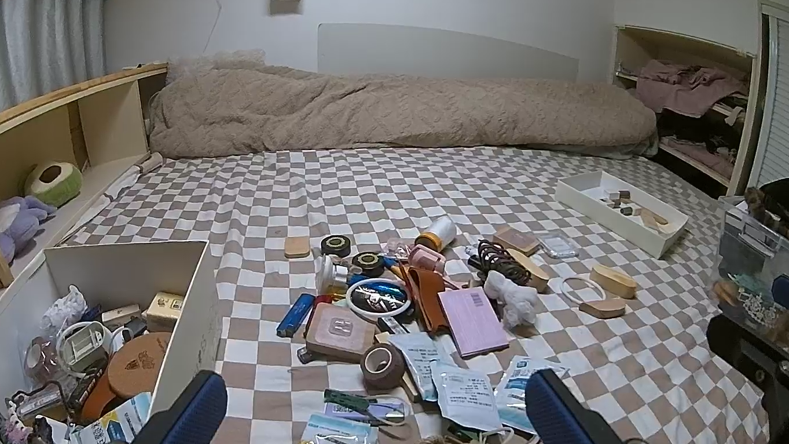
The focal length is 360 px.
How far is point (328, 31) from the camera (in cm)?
109.1
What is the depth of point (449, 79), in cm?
113.0
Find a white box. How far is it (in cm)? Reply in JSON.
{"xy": [628, 228], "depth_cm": 61.9}
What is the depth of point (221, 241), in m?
0.59
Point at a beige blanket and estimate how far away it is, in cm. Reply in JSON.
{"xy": [236, 107], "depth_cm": 93.5}
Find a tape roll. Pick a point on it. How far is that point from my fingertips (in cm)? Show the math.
Where the fingertips would meet: at (371, 364), depth ≈ 13.1 cm
Tape roll: at (381, 364), depth ≈ 36.2 cm
Forward = object depth − fingertip depth = 36.2 − 13.1 = 23.1 cm
Right of the fingertips ≈ 0.9 cm
Down from the fingertips ≈ 6.2 cm
Straight-line distance = √(forward² + right² + down²) = √(23.1² + 0.9² + 6.2²) = 23.9 cm
